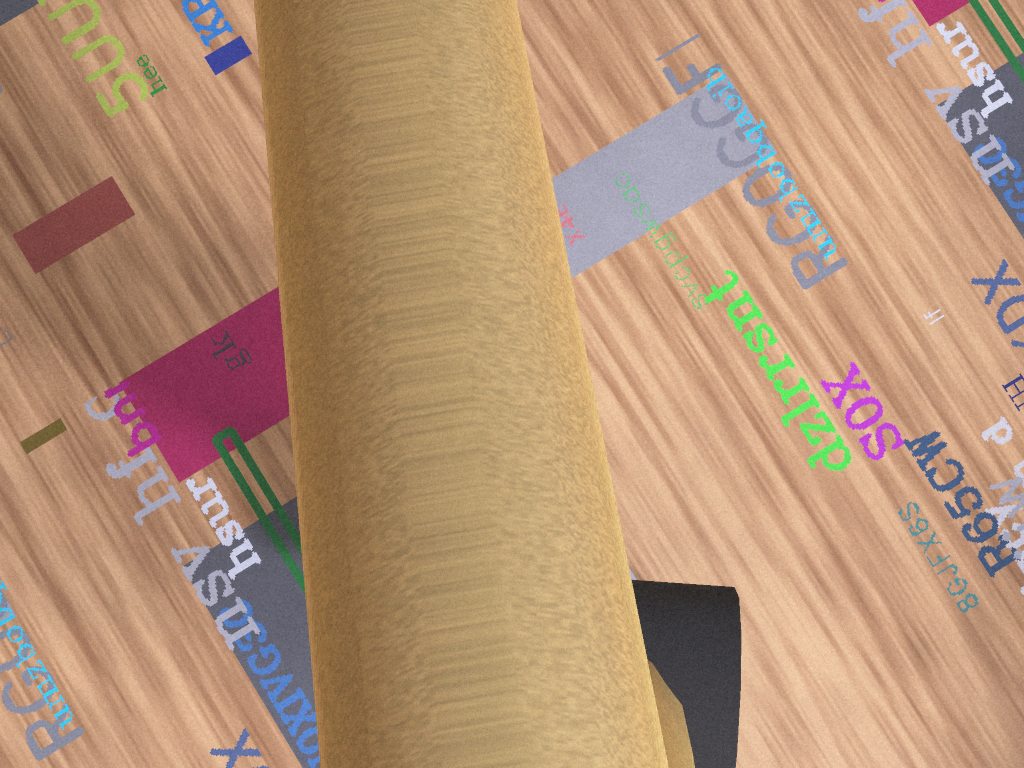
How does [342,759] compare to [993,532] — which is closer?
[342,759]

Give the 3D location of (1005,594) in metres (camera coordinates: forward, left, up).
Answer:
(0.757, -0.153, -0.065)

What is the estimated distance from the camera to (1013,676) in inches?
29.67

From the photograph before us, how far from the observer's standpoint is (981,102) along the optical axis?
2.558 feet

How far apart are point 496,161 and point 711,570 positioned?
0.374 metres

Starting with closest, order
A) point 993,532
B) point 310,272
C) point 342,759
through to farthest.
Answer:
point 342,759 → point 310,272 → point 993,532

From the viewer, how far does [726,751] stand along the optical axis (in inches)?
21.76

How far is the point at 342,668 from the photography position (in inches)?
13.55

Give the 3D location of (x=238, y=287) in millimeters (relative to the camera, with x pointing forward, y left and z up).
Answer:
(771, 87, 31)

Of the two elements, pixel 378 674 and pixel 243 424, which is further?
pixel 243 424

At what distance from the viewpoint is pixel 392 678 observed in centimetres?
33.5

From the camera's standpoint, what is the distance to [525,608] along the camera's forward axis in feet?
1.111

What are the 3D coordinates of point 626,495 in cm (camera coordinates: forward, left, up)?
(76.1, -3.6, -3.5)

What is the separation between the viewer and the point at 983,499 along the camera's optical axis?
0.761 m

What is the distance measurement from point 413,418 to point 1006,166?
1.494 ft

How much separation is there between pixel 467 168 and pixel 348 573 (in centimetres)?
8.0

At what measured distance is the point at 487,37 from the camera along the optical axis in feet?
1.402

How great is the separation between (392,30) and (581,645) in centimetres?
13.1

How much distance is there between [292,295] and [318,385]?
0.025m

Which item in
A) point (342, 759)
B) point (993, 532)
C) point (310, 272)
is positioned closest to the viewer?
point (342, 759)

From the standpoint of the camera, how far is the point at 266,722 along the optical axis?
0.751m

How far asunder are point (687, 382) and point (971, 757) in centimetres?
14.5
